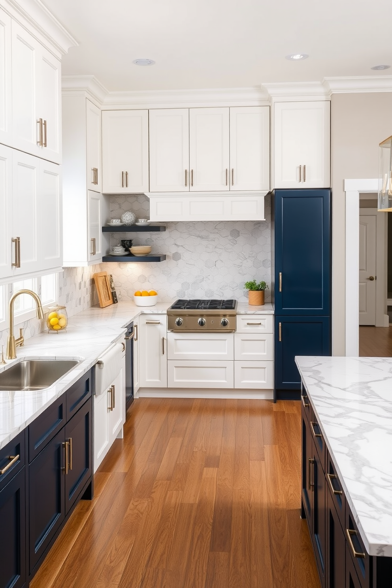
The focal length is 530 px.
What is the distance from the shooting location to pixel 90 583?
7.64ft

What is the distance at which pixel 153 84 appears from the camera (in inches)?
184

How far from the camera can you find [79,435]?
2.86 metres

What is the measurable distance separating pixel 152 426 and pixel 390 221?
779 cm

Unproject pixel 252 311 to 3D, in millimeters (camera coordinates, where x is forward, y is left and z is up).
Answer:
(4918, -526, -163)

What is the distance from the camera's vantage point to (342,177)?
4680mm

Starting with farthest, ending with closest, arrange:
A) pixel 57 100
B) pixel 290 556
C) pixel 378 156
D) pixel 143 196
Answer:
1. pixel 143 196
2. pixel 378 156
3. pixel 57 100
4. pixel 290 556

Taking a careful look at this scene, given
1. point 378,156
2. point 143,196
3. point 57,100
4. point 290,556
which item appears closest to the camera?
point 290,556

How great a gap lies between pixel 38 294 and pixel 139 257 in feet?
4.33

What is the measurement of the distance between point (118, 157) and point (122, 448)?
107 inches

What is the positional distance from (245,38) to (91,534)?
10.5ft

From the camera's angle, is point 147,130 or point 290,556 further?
point 147,130

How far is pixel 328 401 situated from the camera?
2146mm

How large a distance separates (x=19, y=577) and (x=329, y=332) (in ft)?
11.4

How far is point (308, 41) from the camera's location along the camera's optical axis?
3.65 m

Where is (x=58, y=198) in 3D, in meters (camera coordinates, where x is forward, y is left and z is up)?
(3.45, 0.89, 0.62)

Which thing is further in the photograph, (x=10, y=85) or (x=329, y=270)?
(x=329, y=270)

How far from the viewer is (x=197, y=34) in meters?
3.51

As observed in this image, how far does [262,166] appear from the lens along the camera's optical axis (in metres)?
4.93

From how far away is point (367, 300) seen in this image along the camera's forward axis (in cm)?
954

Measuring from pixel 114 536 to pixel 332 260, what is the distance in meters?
3.06

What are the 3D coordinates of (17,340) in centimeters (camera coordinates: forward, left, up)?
(324, 109, -29)
